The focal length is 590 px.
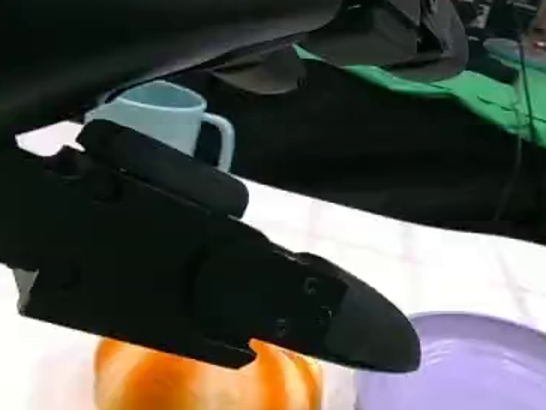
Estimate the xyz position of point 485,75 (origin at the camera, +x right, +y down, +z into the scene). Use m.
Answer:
(0.392, -0.240, 1.048)

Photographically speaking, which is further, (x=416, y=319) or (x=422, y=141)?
(x=422, y=141)

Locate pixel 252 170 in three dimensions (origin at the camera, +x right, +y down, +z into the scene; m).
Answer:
(-0.025, -0.047, 0.808)

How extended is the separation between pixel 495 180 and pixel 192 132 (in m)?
0.507

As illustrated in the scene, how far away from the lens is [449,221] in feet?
2.657

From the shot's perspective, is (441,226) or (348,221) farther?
(441,226)

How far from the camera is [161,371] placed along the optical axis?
0.256m

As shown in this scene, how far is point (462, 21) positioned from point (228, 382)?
1.072 meters

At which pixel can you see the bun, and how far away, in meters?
[206, 397], 0.255 meters

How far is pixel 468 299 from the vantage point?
460 mm

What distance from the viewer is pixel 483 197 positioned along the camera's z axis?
0.795 meters

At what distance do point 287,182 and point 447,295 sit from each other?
1.271 ft

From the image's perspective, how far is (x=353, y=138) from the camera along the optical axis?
0.792 m

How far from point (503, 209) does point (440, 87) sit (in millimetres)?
192

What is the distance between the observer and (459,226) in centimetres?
81.0

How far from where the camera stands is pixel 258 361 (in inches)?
10.85

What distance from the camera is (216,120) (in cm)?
44.7

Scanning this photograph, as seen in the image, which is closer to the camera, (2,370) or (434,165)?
(2,370)
